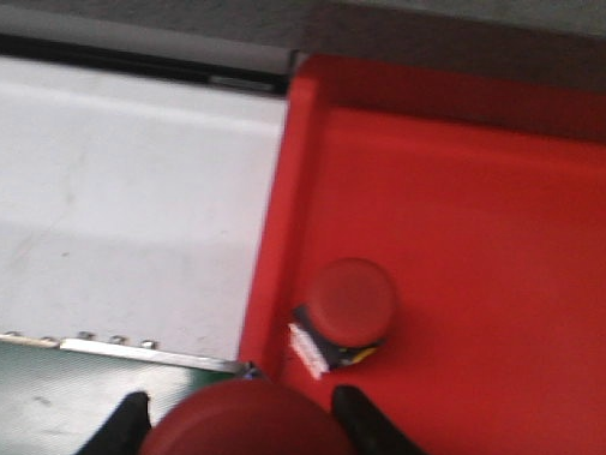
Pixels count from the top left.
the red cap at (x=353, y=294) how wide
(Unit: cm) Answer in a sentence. The real width of the red cap at (x=353, y=294) is roughly 3.5 centimetres.
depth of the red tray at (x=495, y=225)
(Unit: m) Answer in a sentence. The red tray at (x=495, y=225) is at a depth of 0.333 metres.
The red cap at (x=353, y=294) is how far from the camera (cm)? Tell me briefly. The depth of the red cap at (x=353, y=294) is 24.4 centimetres.
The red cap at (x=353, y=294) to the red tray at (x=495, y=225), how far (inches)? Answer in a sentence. Measured in 3D, the distance from the red cap at (x=353, y=294) to the red tray at (x=495, y=225) is 5.3 inches.
